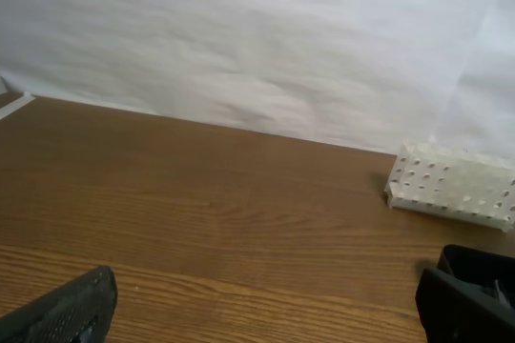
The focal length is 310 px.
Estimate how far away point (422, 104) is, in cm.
58.0
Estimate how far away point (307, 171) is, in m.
0.53
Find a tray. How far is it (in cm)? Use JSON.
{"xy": [514, 280], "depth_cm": 34.1}
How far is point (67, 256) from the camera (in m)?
0.31
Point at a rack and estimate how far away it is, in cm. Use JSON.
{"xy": [461, 186], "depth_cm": 45.2}
